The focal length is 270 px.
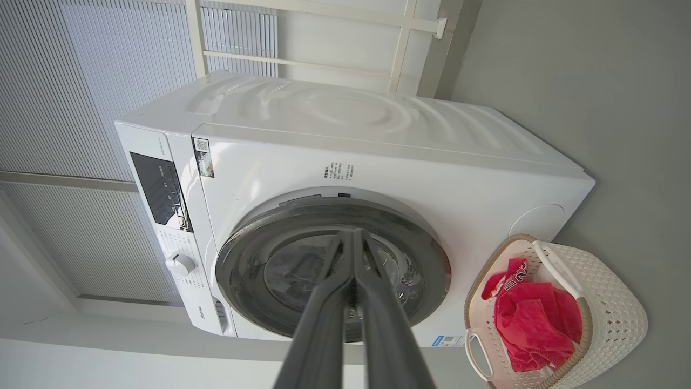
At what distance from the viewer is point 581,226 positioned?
0.49m

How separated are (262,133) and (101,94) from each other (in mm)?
1392

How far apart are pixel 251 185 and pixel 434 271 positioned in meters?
0.38

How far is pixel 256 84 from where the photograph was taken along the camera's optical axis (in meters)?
0.69

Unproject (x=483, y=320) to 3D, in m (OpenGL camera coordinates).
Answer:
(0.314, -0.241, -0.602)

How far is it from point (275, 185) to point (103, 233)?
6.254 feet

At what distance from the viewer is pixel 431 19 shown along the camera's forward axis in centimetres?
112.9

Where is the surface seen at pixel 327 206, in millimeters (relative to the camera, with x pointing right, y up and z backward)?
(-29, 13, -428)

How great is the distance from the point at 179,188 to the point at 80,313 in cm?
225.0

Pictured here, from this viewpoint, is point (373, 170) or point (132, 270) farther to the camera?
point (132, 270)

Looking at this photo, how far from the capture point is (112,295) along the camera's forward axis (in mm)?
2016

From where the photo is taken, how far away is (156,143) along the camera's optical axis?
0.42 metres

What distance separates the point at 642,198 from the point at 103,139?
202.8cm

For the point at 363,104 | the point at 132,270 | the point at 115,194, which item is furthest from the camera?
the point at 132,270

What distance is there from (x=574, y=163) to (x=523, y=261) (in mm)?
200

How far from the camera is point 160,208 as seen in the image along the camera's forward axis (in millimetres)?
497

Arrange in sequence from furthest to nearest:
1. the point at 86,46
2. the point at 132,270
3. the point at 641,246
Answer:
the point at 132,270
the point at 86,46
the point at 641,246

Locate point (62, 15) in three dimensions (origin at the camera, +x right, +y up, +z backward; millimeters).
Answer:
(-1207, 846, -1048)

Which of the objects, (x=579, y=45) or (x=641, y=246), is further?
(x=579, y=45)

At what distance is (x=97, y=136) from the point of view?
136.3cm

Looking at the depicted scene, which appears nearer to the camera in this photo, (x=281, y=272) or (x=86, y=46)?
(x=281, y=272)

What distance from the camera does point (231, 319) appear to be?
0.67 metres

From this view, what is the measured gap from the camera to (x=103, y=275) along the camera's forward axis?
1898 mm
